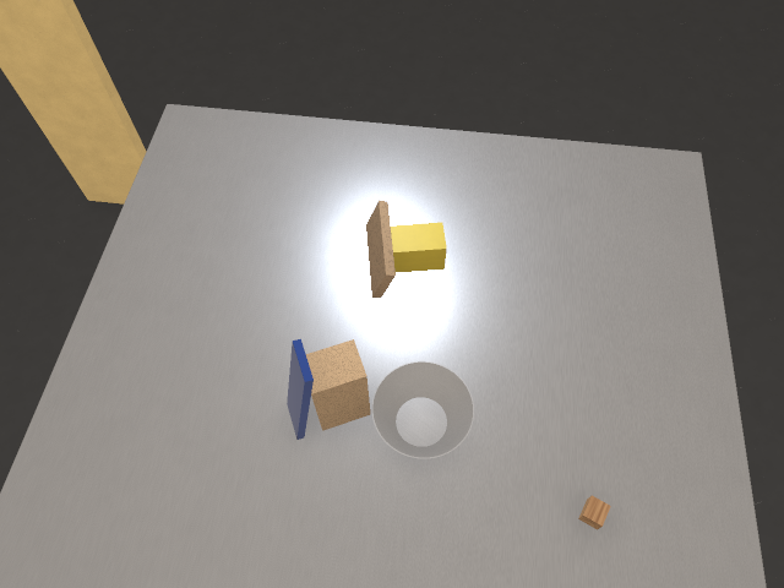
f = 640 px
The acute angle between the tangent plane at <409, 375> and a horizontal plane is 62 deg.
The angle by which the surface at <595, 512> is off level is 1 deg.
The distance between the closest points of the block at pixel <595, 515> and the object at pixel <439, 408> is 7.8 inches.
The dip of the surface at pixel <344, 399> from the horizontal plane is 90 deg.
